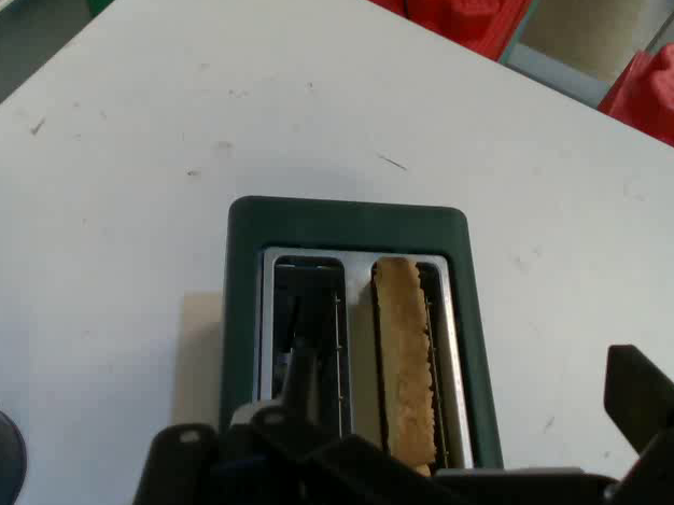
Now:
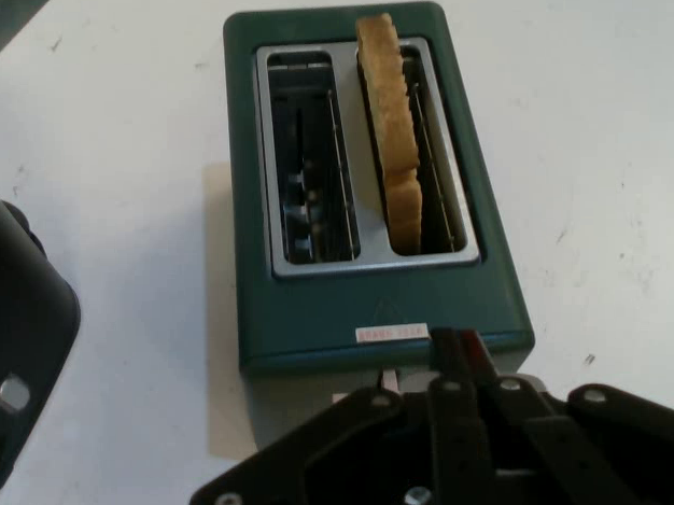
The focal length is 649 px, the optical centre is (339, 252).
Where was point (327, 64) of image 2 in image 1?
[338, 269]
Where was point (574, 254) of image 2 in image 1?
[560, 446]
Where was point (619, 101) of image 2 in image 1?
[620, 272]
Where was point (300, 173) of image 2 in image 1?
[290, 351]
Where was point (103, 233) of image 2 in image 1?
[63, 365]
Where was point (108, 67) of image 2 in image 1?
[93, 162]
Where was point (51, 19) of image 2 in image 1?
[37, 96]
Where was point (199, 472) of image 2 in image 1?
out of view
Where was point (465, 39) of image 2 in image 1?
[472, 179]
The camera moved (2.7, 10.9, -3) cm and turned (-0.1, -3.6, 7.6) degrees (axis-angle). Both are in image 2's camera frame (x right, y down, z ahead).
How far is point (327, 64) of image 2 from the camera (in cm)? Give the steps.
Same point in image 1: (338, 269)
Lens distortion: small
With the camera's turn undone = (338, 269) rotated by (0.1, 3.6, -7.6) degrees = (381, 265)
Disparity in y = 265 - 64 = 201 px
Pixels from centre = 265 - 252 = 13 px
Depth = (focal length * move down - pixels from centre * move ahead) / disparity = (649 * 10.9 - 13 * (-3)) / 201 = (7074.1 - (-39)) / 201 = 7113.1 / 201 = 35.4 cm
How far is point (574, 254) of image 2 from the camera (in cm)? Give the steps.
Same point in image 1: (560, 446)
Lens distortion: small
With the camera's turn undone = (560, 446) rotated by (0.1, 3.6, -7.6) degrees = (631, 415)
Disparity in y = 415 - 254 = 161 px
Pixels from centre = 415 - 252 = 163 px
Depth = (focal length * move down - pixels from centre * move ahead) / disparity = (649 * 10.9 - 163 * (-3)) / 161 = (7074.1 - (-489)) / 161 = 7563.1 / 161 = 47.0 cm
